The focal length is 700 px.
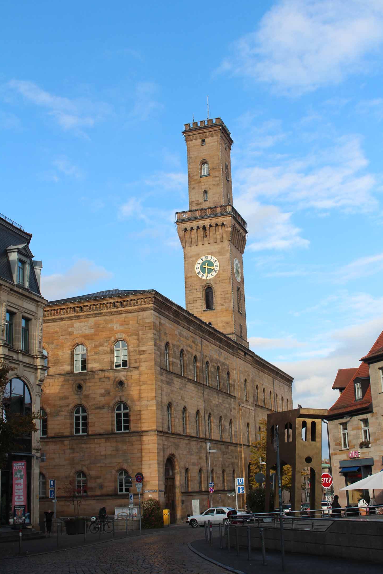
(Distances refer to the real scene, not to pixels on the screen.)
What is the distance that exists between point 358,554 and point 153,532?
77.0 ft

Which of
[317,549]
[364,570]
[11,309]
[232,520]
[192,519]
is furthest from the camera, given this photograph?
[192,519]

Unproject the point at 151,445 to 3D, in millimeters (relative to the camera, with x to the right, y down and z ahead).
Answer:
(-2772, 10891, 48270)

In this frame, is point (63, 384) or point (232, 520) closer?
point (232, 520)

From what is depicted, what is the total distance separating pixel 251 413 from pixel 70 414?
2738cm

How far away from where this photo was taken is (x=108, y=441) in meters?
49.4

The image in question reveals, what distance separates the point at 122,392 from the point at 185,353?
332 inches

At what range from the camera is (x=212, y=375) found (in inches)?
2494

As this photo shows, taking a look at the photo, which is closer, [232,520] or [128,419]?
[232,520]

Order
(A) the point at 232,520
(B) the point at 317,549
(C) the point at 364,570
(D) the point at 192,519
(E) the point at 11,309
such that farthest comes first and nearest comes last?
(D) the point at 192,519 > (E) the point at 11,309 > (A) the point at 232,520 > (B) the point at 317,549 > (C) the point at 364,570

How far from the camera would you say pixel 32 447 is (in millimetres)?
39988

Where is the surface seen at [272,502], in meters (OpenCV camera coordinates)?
(5.48, 14.62, 47.64)

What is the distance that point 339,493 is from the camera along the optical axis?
46.0 meters

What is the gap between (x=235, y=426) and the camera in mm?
67926

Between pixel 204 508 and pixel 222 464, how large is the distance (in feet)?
22.1

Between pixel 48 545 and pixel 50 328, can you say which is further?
pixel 50 328

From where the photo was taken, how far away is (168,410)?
51.9 meters

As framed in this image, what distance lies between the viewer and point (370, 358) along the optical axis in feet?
140

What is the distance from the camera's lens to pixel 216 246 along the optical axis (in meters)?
79.3

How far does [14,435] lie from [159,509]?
2022 centimetres

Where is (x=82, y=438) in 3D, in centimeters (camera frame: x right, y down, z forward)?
(-773, 1082, 5011)

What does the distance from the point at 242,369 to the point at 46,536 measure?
37054 mm

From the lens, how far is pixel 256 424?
248 feet
